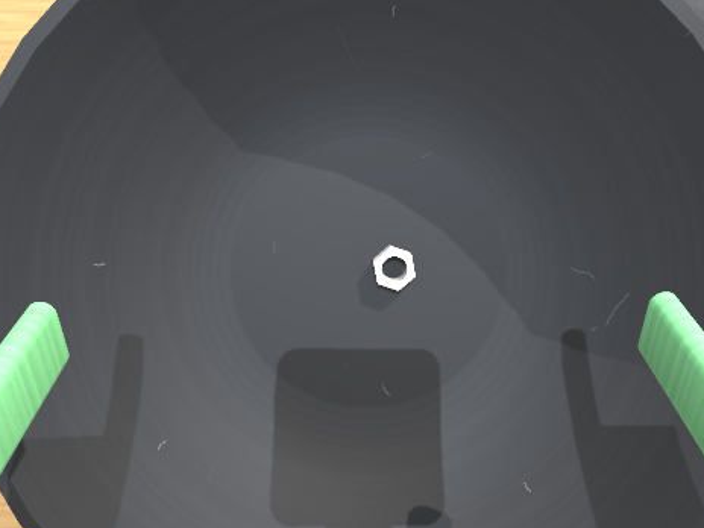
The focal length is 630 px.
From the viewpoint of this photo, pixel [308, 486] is 6.4 in away.
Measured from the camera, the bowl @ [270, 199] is 6.3 in away.
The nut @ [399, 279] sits 6.3 in from the camera.
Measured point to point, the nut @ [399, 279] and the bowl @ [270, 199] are 1.5 in apart.
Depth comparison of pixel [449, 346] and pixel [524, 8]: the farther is pixel [449, 346].
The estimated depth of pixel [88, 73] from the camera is 5.0 in.
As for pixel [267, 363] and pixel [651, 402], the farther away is pixel [267, 363].
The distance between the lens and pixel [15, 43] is 6.2 in.
